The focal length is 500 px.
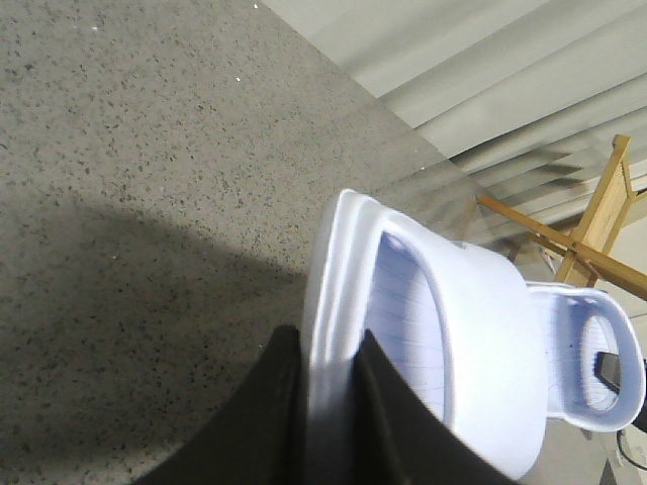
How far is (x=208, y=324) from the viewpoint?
10.51 inches

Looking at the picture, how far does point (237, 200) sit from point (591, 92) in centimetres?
71.2

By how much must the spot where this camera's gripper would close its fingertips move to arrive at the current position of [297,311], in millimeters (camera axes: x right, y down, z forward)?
(-18, 28, 224)

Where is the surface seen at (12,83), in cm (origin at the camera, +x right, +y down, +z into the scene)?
(-13.5, -6.1, 21.9)

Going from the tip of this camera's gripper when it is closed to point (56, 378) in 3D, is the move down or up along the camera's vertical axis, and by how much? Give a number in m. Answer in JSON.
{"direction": "down", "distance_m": 0.026}

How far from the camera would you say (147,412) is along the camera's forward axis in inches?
8.57

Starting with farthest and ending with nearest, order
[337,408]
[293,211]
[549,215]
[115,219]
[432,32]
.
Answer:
[549,215]
[432,32]
[293,211]
[115,219]
[337,408]

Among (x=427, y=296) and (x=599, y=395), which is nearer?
(x=427, y=296)

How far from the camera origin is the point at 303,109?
0.462 metres

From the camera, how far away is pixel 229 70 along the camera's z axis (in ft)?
1.232

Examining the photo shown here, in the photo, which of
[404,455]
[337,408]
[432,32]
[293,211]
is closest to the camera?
[404,455]

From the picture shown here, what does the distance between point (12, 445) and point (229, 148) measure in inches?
8.49

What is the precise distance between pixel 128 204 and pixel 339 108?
1.086ft

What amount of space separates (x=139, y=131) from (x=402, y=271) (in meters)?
0.176

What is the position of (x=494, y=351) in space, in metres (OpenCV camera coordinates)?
(0.049, 0.037, 0.145)

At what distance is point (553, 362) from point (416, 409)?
0.352m

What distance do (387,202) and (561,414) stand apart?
274 mm

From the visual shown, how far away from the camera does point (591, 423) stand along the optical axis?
1.245 ft

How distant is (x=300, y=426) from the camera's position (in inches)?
3.59

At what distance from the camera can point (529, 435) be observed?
154 millimetres

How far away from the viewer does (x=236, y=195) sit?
1.071ft

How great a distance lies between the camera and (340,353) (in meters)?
0.098

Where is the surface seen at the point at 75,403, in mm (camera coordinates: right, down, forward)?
(-95, 69, 193)

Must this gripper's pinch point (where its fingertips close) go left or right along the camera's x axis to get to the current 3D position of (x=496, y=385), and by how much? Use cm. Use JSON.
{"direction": "right", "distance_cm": 4.9}

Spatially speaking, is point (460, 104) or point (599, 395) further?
point (460, 104)

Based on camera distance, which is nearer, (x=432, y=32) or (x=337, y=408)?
(x=337, y=408)

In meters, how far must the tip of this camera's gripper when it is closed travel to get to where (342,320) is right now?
0.020
